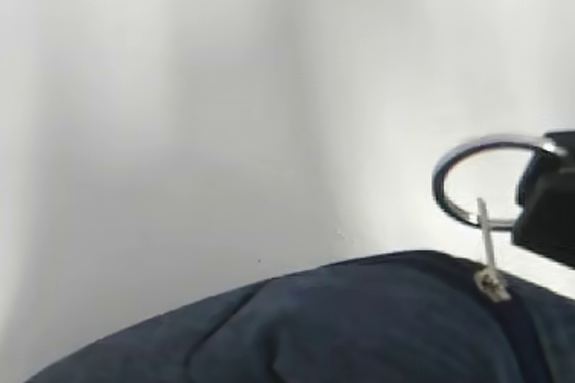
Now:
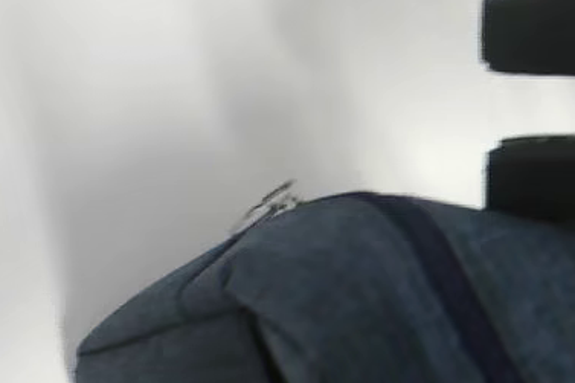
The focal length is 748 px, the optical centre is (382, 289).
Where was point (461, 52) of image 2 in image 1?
[447, 98]
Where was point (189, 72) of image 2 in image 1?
[150, 66]
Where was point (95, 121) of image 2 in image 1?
[29, 101]
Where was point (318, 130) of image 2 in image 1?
[284, 155]
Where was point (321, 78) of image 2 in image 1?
[296, 99]
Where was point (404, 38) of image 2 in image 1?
[391, 73]
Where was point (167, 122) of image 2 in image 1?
[114, 117]
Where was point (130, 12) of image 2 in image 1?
out of view
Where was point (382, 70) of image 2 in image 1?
[362, 103]
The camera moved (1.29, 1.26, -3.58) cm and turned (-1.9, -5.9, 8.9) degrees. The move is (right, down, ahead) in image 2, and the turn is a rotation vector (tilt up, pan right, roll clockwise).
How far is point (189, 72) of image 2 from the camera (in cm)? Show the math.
In image 1: (150, 66)
Lens distortion: small
Without the rotation = (150, 66) rotated by (1.9, 5.9, -8.9) degrees = (197, 78)
Parallax in x = 197 - 189 = 8 px, too small to triangulate
Depth ≈ 34.6 cm
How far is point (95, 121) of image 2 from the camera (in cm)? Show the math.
In image 1: (29, 101)
Lens distortion: small
Without the rotation = (29, 101) rotated by (1.9, 5.9, -8.9) degrees = (91, 133)
Parallax in y = 133 - 121 = 12 px
Pixels from centre = 133 - 289 = -156 px
Depth = (focal length * move down - pixels from centre * move ahead) / parallax = (748 * 1.26 - (-156) * (-3.58)) / 12 = (942.48 - 558.48) / 12 = 384 / 12 = 32.0 cm
